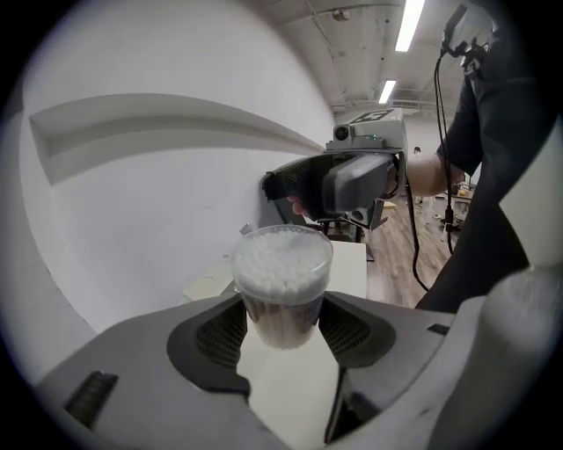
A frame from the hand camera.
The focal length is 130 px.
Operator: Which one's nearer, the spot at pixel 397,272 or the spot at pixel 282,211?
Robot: the spot at pixel 282,211
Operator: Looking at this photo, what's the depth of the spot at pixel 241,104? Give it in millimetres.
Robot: 514 millimetres
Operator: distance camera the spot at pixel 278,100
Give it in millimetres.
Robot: 796 millimetres
